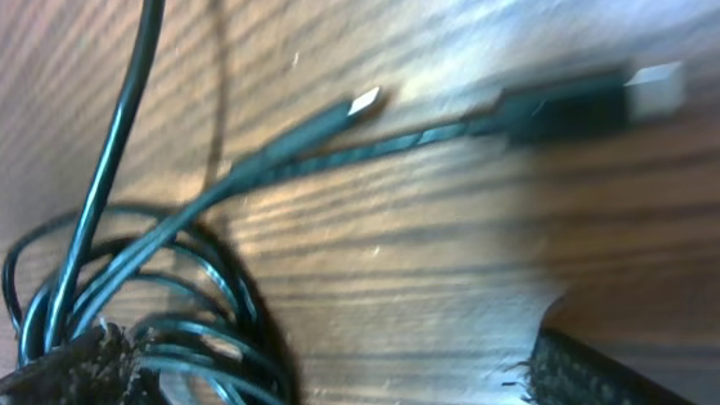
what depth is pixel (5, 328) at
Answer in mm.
Around 260 mm.
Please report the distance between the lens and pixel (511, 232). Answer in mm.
That's 98 mm.
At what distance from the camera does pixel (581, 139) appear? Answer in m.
Pixel (581, 139) sits about 0.086 m away.
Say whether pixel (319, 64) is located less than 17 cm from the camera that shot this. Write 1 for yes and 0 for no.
1
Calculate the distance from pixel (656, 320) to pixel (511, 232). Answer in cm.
Around 3.3 cm, point to point.
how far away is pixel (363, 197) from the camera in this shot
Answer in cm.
Close to 11.3 cm.
